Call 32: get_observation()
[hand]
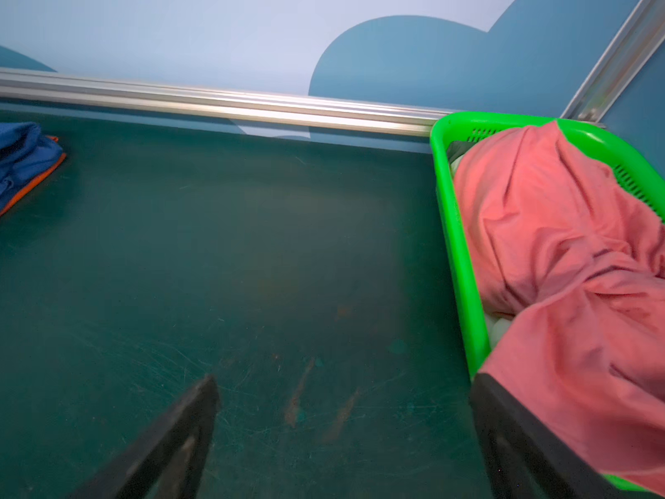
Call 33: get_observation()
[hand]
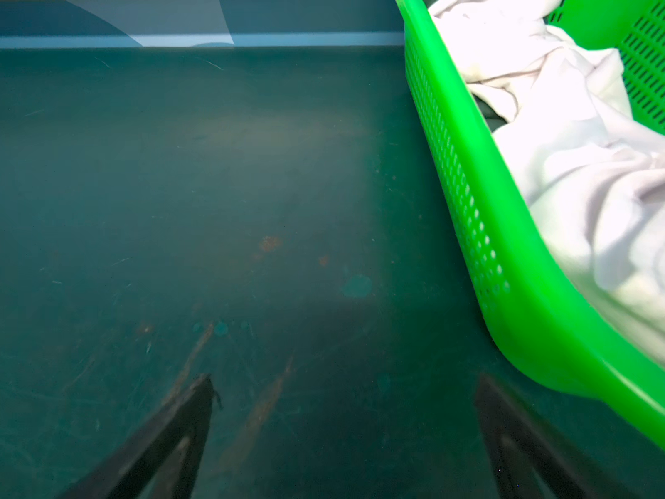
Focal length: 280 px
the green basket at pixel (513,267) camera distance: 8.6 centimetres
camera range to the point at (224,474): 13.6 centimetres
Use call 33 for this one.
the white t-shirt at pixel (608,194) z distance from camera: 13.4 centimetres
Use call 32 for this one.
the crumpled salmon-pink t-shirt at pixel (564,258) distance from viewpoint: 27.0 centimetres
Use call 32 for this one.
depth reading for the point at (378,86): 41.4 centimetres
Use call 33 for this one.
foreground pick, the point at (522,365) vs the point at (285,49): The point at (522,365)
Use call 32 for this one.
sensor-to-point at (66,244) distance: 36.5 centimetres
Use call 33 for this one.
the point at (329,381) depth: 15.6 centimetres
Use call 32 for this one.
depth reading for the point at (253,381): 28.7 centimetres
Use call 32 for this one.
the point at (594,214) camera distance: 31.3 centimetres
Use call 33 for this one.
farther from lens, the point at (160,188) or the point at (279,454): The point at (160,188)
